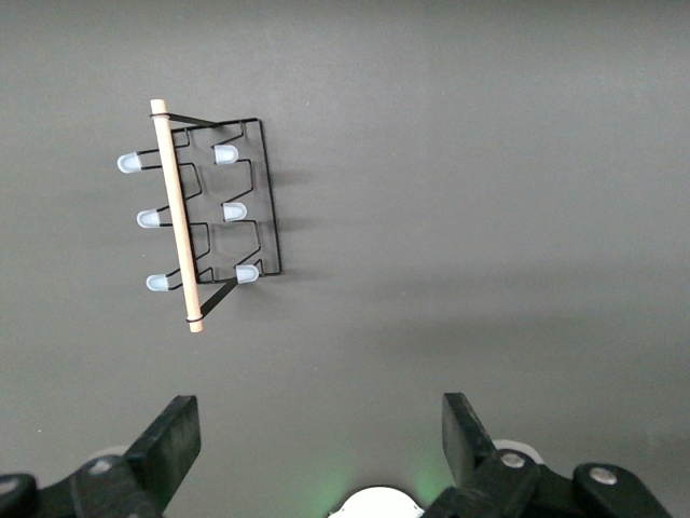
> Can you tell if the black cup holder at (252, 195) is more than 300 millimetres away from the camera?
yes
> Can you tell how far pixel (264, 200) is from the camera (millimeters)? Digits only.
612
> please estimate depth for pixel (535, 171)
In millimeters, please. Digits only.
591
